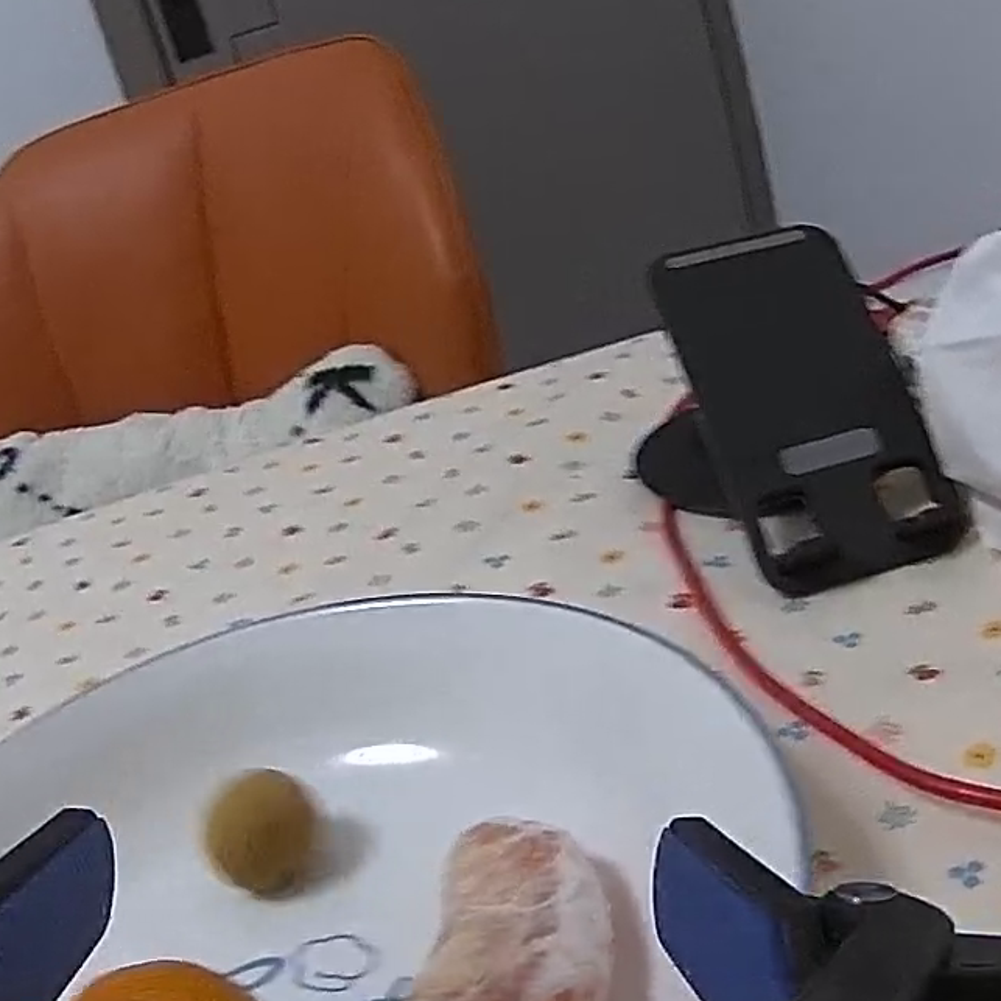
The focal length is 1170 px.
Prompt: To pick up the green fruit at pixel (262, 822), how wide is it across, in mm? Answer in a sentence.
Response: In reality, the green fruit at pixel (262, 822) is 28 mm wide.

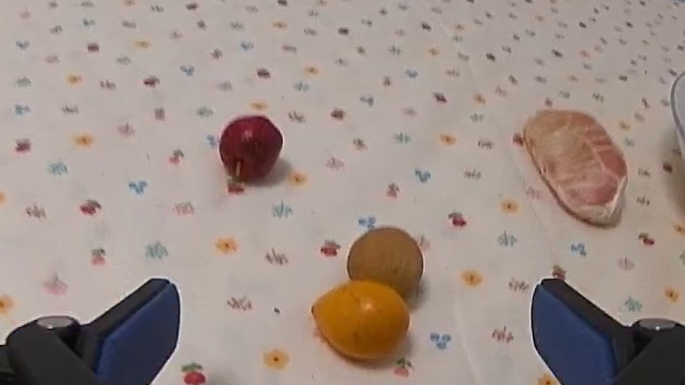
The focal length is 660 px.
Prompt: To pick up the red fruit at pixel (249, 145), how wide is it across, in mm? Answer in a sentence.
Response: In reality, the red fruit at pixel (249, 145) is 24 mm wide.

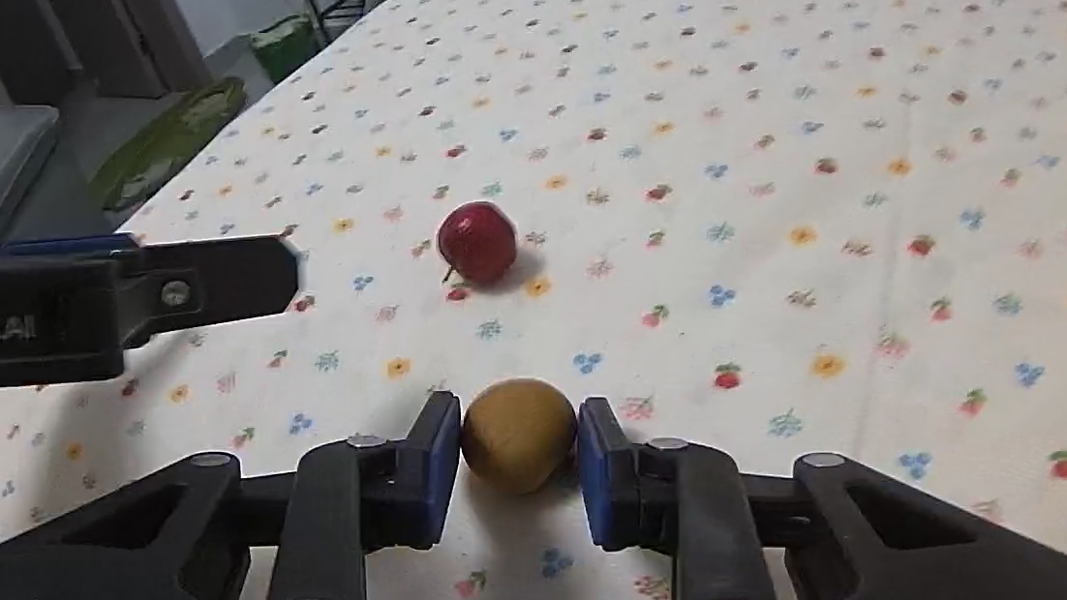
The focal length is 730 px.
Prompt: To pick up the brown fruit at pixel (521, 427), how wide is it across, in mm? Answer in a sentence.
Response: In reality, the brown fruit at pixel (521, 427) is 23 mm wide.

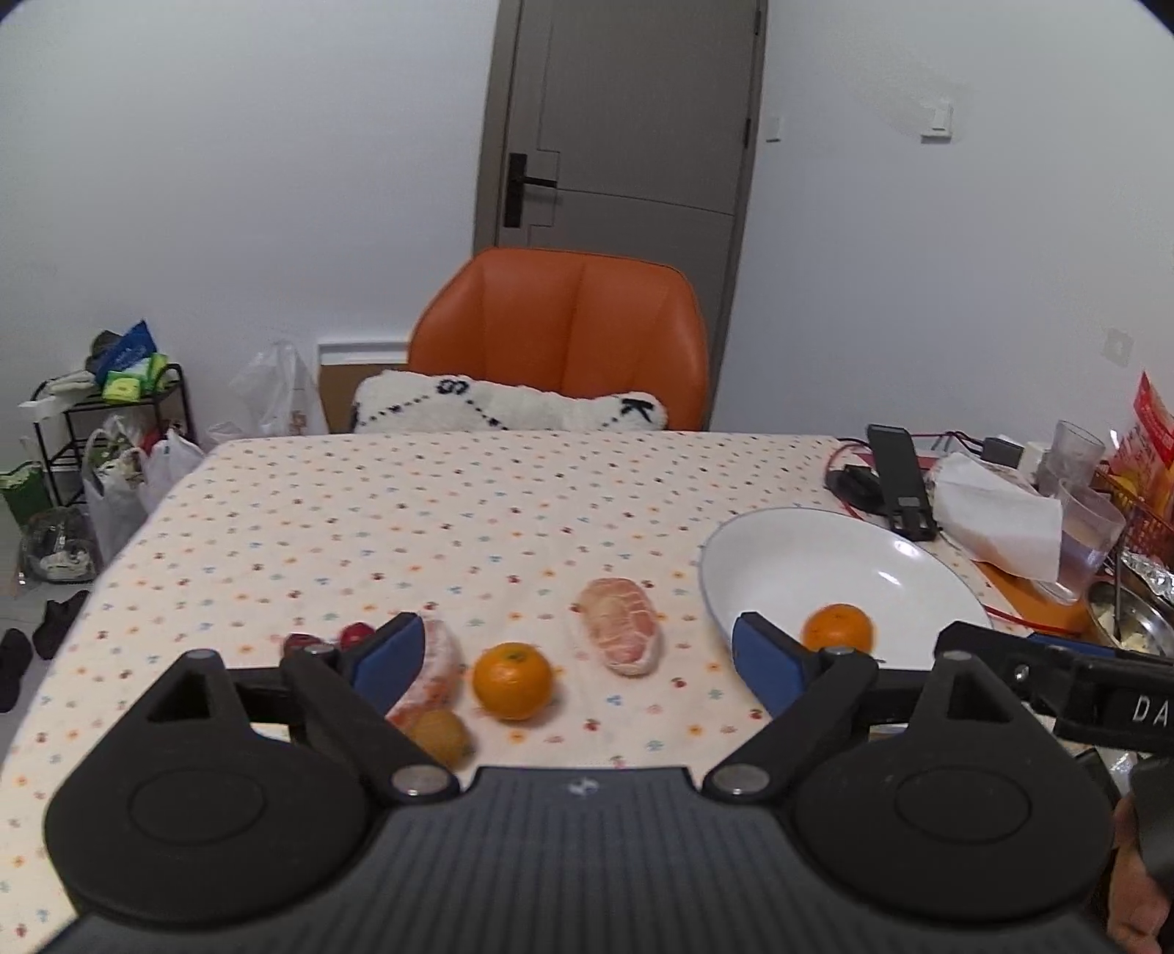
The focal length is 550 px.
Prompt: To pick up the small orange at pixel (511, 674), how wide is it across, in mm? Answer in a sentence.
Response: In reality, the small orange at pixel (511, 674) is 38 mm wide.

